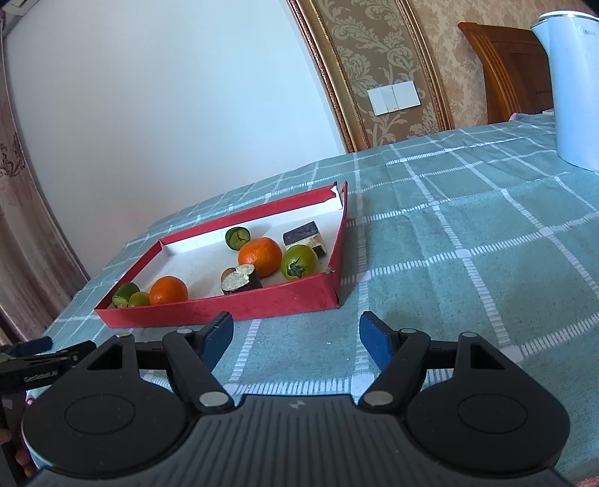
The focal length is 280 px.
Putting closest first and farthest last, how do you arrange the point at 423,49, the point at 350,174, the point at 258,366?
the point at 258,366 < the point at 350,174 < the point at 423,49

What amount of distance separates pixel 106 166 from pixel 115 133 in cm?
13.0

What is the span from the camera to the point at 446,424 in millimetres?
44

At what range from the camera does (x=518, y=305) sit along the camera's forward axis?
0.442 ft

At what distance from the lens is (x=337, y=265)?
217 mm

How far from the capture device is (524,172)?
267 millimetres

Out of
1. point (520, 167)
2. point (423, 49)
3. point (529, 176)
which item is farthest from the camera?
point (423, 49)

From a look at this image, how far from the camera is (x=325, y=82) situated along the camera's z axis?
0.718 m

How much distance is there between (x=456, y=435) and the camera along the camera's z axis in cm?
4.0

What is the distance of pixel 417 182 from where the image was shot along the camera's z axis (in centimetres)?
35.1

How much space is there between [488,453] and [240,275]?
22.2 centimetres

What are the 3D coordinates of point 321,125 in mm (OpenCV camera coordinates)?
(79, -415, 864)

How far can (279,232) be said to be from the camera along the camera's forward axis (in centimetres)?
35.6

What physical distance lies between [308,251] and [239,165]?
2.461ft

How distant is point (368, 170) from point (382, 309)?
335 mm

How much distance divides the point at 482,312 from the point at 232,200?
1.901ft

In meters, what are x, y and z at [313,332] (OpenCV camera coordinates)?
(0.011, 0.057, 0.191)

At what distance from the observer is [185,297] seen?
270mm

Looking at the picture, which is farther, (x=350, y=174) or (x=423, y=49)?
(x=423, y=49)

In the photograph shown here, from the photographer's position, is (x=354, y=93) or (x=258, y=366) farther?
(x=354, y=93)

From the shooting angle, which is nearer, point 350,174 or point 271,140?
point 350,174

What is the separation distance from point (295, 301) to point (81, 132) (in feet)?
3.669

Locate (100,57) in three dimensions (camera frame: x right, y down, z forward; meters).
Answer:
(-0.741, -0.726, 0.661)
